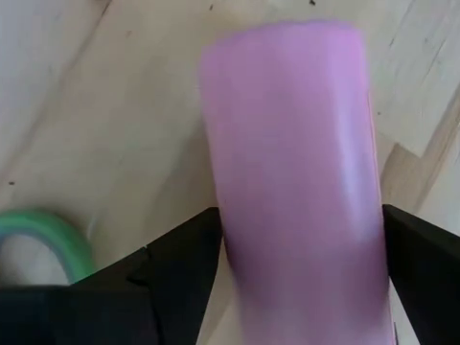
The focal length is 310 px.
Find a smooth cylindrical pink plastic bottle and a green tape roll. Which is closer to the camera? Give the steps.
Smooth cylindrical pink plastic bottle: pixel (292, 172), depth ≈ 8.5 cm
Green tape roll: pixel (24, 243), depth ≈ 11.5 cm
Compare the depths: 8.5 < 11.5
Closer: smooth cylindrical pink plastic bottle
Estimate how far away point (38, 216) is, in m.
0.110
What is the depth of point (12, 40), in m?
0.109
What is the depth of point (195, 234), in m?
0.081
